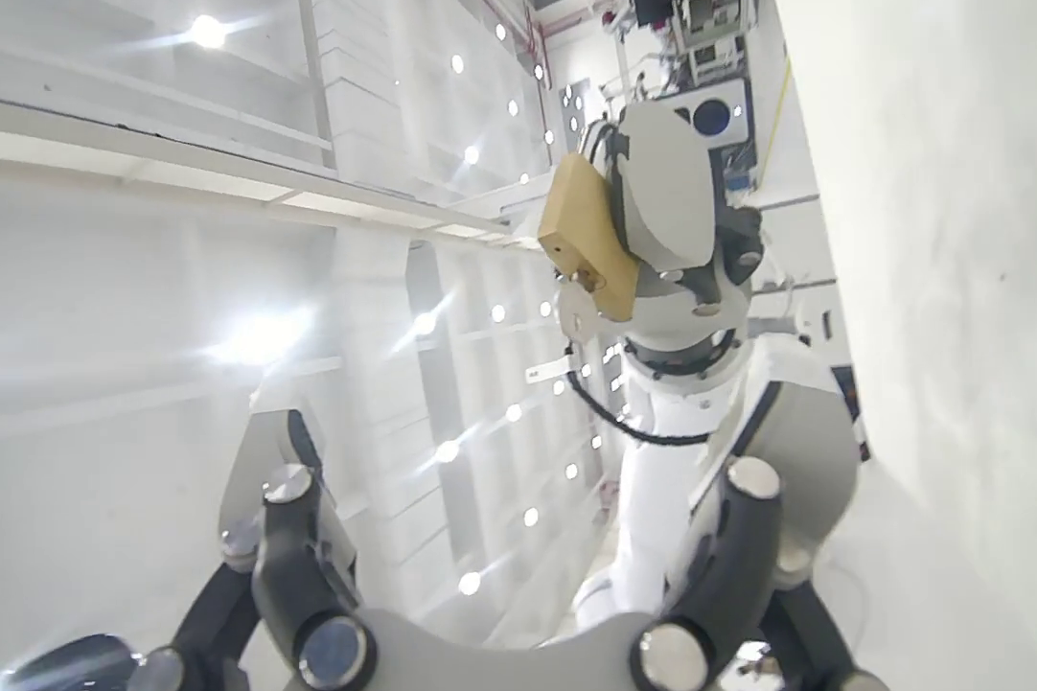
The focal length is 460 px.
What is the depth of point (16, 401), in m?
2.16
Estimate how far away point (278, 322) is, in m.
3.42
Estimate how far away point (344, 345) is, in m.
3.83
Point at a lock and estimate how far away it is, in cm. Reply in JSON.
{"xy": [588, 235], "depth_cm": 14.2}
